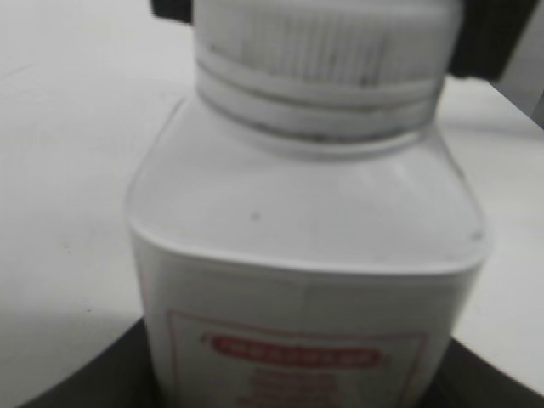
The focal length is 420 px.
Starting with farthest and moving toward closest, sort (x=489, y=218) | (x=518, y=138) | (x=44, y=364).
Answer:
(x=518, y=138) > (x=489, y=218) > (x=44, y=364)

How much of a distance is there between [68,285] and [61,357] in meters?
0.031

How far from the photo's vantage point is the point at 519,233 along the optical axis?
0.744 ft

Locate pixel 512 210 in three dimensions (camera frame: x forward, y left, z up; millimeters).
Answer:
(244, -139, -12)

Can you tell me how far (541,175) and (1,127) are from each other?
34.2cm

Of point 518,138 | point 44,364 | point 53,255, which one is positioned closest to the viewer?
point 44,364

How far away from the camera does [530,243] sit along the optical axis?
0.722ft

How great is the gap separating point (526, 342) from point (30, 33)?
43.2cm

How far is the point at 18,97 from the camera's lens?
28.1 cm

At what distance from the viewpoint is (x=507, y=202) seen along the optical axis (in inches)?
9.85

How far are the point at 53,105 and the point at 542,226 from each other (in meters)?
0.306

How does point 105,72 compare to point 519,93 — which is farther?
point 519,93

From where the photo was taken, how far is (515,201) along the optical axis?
0.827ft

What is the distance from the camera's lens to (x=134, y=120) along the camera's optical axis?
275 millimetres

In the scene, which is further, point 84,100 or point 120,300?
point 84,100

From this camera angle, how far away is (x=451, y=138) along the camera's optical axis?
0.310m

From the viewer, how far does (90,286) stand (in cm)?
16.5

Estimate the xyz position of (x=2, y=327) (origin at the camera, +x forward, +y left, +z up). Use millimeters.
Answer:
(146, 94, -48)

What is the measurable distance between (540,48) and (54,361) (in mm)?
650

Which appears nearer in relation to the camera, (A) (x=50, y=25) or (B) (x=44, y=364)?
(B) (x=44, y=364)

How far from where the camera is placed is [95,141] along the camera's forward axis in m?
0.249

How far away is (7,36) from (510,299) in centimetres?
42.4

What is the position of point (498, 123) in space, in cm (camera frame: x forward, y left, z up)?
(34.3, -18.4, 5.4)
